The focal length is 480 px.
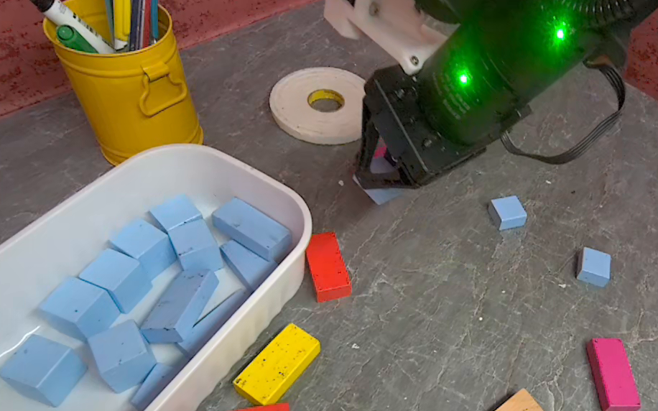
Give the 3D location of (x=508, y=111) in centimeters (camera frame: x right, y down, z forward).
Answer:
(10.2, -5.0, 26.7)

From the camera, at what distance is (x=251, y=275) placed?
1.405 ft

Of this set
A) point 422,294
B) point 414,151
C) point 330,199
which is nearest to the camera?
point 414,151

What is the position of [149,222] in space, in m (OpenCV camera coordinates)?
(-0.144, 0.017, 0.468)

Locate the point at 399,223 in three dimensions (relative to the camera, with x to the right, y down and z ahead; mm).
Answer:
(72, 17, 483)

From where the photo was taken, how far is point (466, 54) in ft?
0.861

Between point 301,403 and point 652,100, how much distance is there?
61.1cm

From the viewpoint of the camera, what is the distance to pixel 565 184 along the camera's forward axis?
1.699ft

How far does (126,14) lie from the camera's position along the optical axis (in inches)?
18.75

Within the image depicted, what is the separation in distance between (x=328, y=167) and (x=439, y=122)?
0.255 metres

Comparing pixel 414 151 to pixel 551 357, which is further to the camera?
pixel 551 357

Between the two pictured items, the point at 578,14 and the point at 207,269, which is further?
the point at 207,269

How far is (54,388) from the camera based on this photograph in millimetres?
371

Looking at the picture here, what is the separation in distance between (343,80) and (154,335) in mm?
358

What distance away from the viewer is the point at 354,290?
0.432 m

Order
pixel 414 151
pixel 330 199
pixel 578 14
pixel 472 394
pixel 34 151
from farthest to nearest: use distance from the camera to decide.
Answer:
pixel 34 151 > pixel 330 199 > pixel 472 394 > pixel 414 151 > pixel 578 14

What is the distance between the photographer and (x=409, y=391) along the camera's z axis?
1.201 feet

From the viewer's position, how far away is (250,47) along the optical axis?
0.686 m

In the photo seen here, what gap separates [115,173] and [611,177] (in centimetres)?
49.9

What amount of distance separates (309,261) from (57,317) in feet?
0.585

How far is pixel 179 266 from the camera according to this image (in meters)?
0.454

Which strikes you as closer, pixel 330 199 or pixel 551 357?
pixel 551 357

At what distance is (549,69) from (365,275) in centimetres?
25.6
